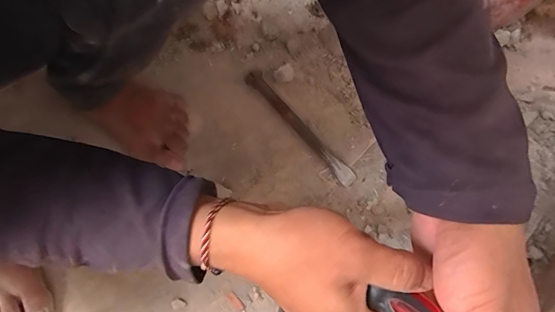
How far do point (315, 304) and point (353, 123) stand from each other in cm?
36.5

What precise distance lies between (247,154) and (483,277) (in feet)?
1.206

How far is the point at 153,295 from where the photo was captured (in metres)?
0.445

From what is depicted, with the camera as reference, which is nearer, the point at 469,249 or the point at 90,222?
the point at 469,249

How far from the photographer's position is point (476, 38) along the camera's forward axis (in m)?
0.209

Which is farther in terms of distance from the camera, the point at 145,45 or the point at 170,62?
the point at 170,62

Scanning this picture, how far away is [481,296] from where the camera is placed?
194mm

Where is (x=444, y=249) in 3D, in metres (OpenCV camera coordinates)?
(0.092, 0.052, 0.213)

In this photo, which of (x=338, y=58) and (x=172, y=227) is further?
(x=338, y=58)

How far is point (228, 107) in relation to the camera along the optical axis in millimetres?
546

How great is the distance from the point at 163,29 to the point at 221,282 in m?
0.288

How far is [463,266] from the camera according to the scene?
201 millimetres

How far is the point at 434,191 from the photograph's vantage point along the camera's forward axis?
0.723ft

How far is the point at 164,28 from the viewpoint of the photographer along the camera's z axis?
337 millimetres

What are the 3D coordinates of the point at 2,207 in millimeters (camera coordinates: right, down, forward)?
(-169, 32, 236)

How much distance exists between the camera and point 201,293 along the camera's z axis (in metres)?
0.448

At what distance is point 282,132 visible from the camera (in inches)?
20.86

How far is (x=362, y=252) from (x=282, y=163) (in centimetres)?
31.8

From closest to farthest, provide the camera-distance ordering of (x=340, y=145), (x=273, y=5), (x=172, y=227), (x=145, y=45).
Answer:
(x=172, y=227) → (x=145, y=45) → (x=340, y=145) → (x=273, y=5)

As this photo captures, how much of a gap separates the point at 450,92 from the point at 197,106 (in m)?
0.394

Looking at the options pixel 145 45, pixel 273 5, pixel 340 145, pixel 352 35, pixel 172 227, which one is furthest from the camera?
pixel 273 5

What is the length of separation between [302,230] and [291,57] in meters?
0.408

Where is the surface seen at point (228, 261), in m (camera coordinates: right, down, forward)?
(-0.029, 0.061, 0.222)
